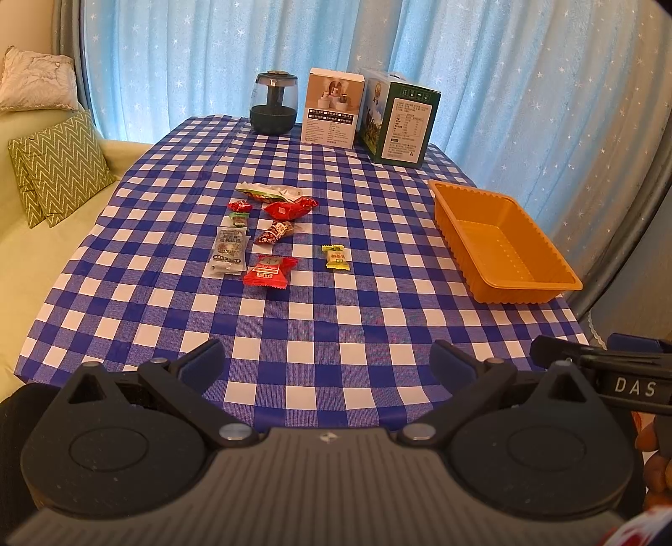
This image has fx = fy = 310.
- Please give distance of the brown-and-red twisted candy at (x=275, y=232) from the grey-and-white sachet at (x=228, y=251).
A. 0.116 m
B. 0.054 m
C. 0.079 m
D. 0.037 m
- C
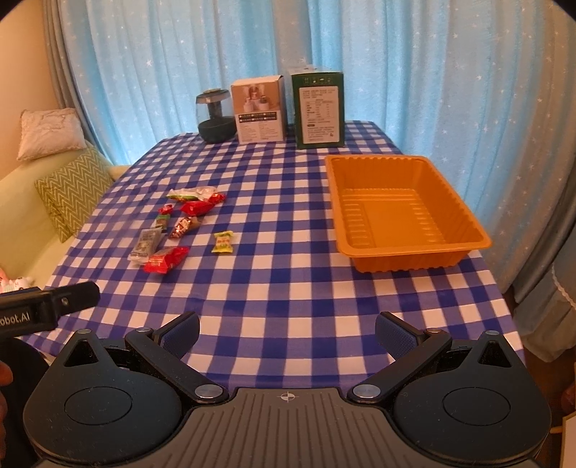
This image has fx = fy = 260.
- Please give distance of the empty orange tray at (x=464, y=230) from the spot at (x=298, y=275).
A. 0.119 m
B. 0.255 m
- B
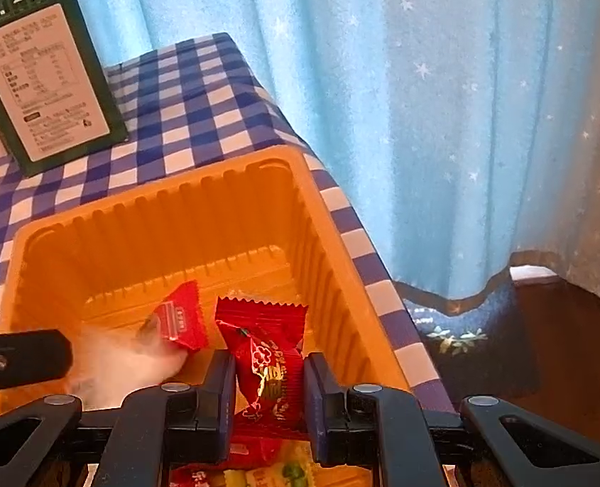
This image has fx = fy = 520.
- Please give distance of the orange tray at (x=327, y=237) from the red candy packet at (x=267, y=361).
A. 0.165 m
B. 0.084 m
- A
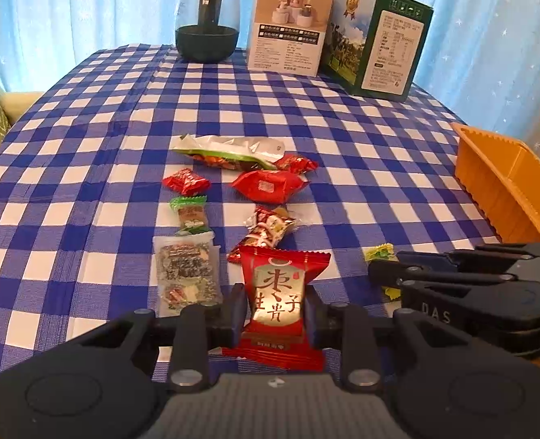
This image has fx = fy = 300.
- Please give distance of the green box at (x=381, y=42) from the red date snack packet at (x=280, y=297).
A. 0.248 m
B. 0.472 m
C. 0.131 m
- B
